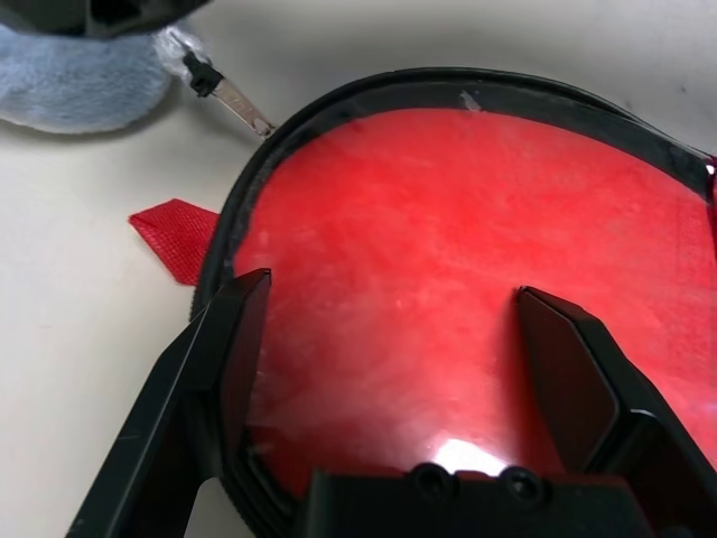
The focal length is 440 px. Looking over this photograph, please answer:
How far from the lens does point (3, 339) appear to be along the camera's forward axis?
0.13m

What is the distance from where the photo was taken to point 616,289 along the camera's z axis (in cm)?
13.2

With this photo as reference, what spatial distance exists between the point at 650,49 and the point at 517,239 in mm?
149

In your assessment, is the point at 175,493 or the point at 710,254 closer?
the point at 175,493

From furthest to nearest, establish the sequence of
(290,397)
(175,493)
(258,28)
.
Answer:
(258,28) > (290,397) > (175,493)

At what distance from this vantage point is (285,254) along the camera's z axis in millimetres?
130

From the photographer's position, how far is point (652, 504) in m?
0.08

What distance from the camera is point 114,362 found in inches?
5.24

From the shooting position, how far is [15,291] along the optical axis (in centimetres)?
14.1

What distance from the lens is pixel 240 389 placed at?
95mm

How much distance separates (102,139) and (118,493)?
0.15 meters

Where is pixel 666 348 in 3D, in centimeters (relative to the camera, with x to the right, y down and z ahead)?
(8.8, 2.2, 12.5)

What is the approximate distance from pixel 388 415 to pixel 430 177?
0.250ft

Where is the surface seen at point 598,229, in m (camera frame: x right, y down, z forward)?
(0.077, -0.014, 0.141)

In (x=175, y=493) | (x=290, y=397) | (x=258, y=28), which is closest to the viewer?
(x=175, y=493)

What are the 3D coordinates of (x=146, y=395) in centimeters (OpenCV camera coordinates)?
(-3.6, 2.1, 7.6)

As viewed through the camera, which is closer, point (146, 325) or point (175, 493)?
point (175, 493)

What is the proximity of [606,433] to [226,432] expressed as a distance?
0.236 feet

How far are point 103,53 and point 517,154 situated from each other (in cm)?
13.8

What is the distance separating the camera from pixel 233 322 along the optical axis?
0.09 meters

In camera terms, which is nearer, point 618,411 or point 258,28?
point 618,411

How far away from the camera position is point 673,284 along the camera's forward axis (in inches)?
5.28

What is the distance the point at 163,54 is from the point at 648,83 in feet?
0.67
